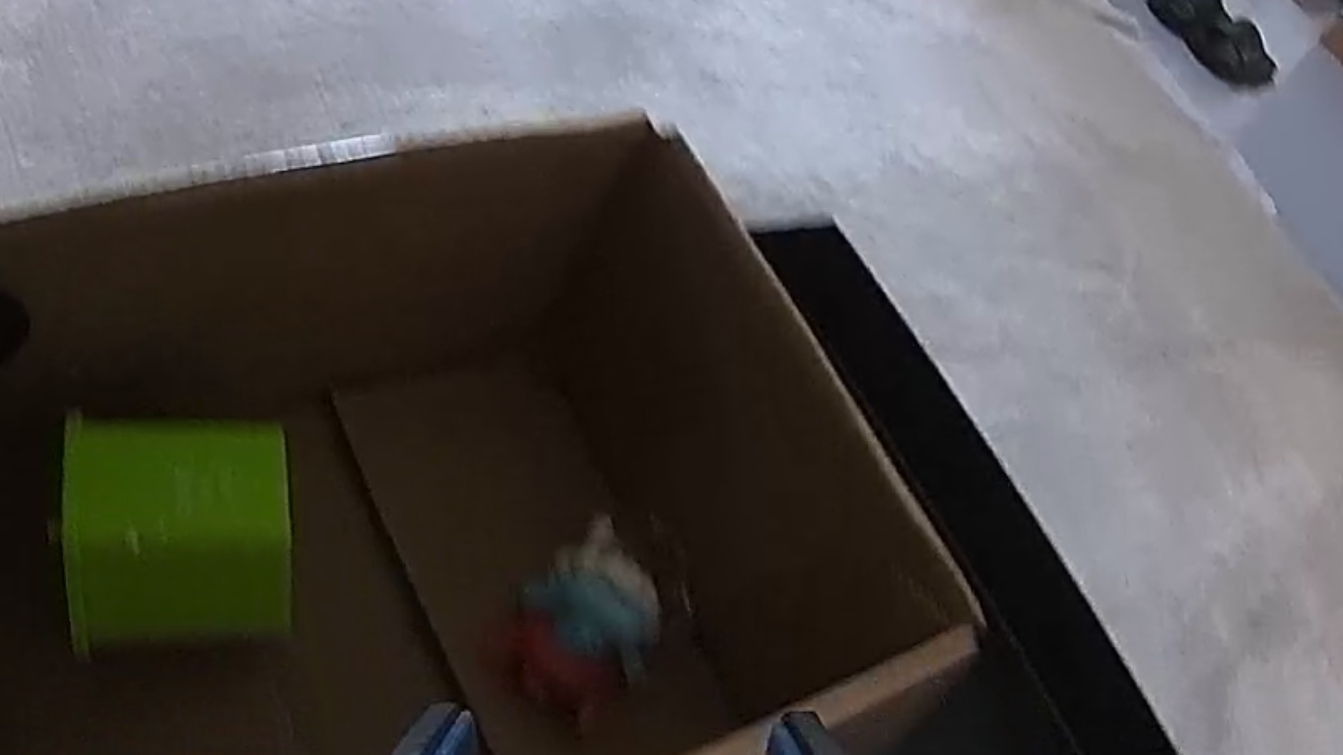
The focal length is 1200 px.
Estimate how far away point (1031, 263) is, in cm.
47.9
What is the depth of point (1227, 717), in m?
0.375
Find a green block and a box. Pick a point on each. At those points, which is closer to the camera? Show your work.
Green block: pixel (177, 514), depth ≈ 21.6 cm
Box: pixel (500, 340), depth ≈ 31.5 cm
Depths: 21.6 < 31.5
Closer: green block
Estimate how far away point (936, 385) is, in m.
0.351
